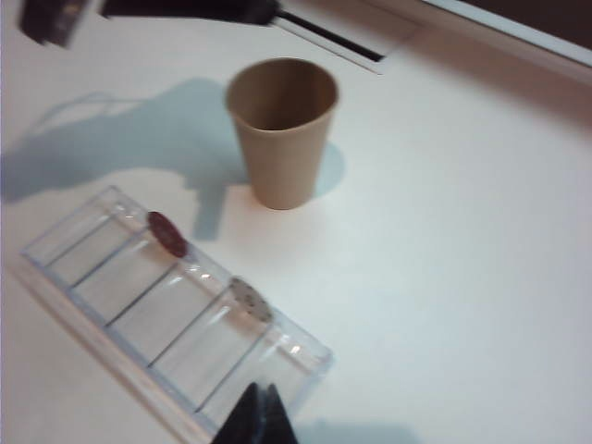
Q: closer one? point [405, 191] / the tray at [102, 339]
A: It's the tray at [102, 339].
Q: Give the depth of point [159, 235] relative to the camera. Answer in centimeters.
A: 30.1 cm.
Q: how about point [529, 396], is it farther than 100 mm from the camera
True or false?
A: true
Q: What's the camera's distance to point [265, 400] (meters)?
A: I'd estimate 0.252 m.
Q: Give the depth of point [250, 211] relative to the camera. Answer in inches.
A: Somewhere near 13.1 in.
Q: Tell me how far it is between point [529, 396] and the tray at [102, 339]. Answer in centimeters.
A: approx 26.9 cm
